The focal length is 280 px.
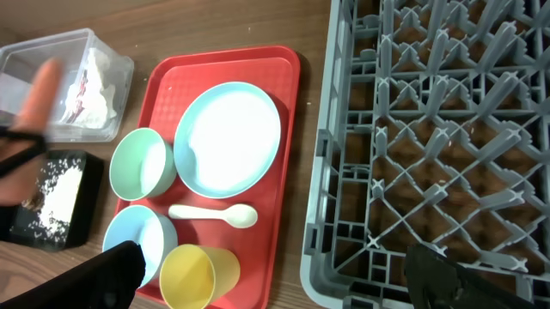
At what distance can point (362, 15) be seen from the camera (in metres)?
0.405

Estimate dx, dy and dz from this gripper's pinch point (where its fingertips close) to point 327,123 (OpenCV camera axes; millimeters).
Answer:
(58, -66, 194)

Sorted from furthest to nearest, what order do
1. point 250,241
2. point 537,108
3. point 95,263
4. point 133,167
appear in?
point 133,167 > point 250,241 > point 537,108 > point 95,263

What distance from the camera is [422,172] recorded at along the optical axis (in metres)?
0.328

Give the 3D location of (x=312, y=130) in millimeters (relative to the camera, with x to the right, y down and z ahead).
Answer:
(57, -34, 396)

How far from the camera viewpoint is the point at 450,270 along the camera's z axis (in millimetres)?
72

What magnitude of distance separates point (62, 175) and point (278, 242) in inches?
19.40

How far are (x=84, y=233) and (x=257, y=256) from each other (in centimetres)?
34.2

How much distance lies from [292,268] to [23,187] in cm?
30.1

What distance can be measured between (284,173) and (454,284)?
31.0 centimetres

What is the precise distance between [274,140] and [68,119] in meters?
0.356

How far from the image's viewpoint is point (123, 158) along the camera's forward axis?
0.469m

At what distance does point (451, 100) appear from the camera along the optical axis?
328mm

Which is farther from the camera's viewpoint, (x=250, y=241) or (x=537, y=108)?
(x=250, y=241)

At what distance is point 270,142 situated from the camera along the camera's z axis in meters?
0.409

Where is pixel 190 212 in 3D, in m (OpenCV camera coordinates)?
(-0.124, 0.089, 0.421)

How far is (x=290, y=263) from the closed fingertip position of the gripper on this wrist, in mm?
288

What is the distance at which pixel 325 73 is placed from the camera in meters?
0.300

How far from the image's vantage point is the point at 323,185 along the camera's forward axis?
0.284 m

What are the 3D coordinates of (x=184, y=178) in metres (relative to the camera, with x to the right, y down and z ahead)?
(-0.136, 0.039, 0.429)

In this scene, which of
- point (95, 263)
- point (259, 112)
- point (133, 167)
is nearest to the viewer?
point (95, 263)

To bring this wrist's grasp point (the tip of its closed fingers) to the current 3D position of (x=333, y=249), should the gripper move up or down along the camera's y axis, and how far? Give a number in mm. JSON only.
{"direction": "down", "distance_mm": 78}

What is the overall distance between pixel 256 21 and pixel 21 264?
66.3 centimetres

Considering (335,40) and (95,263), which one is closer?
(95,263)

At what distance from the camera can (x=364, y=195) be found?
1.143ft

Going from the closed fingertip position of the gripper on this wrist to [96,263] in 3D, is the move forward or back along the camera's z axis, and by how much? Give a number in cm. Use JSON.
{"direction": "back", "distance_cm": 2.1}

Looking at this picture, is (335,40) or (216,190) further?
(216,190)
